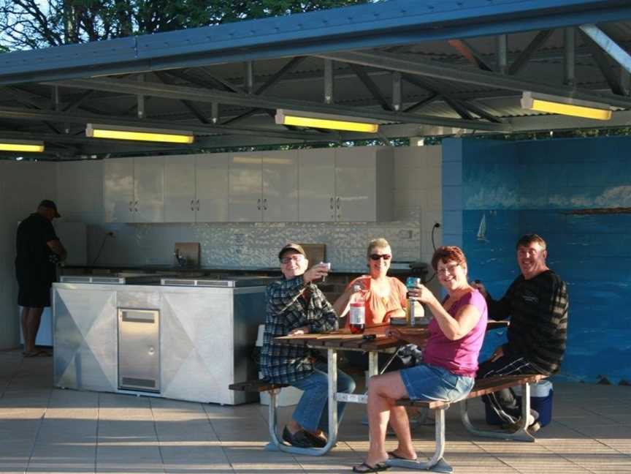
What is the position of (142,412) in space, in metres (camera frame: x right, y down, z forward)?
(-1.32, 1.34, 8.73)

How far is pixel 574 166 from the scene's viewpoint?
1034cm

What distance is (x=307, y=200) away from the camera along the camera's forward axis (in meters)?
12.1

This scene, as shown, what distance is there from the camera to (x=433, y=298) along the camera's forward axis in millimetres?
6391

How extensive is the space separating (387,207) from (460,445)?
14.8 feet

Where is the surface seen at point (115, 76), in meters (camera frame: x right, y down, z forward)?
(-1.53, -1.23, 8.79)

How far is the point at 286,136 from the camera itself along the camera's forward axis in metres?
12.5

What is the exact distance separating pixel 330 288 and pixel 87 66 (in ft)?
14.5

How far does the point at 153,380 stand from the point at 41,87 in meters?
3.29

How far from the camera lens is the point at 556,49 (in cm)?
869

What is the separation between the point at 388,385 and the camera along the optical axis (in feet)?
21.9

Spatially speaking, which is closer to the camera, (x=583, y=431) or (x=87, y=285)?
(x=583, y=431)

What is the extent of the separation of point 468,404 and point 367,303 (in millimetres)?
1683

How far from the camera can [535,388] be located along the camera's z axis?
26.0ft

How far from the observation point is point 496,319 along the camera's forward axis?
8.06 meters

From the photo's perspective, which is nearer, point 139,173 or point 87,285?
point 87,285

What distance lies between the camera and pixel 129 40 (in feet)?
24.0

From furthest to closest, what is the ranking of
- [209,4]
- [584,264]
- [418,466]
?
[209,4], [584,264], [418,466]

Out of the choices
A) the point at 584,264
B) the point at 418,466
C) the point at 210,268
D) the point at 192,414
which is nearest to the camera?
the point at 418,466

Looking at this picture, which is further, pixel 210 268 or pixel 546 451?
pixel 210 268

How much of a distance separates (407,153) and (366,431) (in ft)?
14.6

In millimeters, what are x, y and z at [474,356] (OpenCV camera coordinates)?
(929, 699, 6699)

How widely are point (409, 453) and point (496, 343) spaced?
3.65m
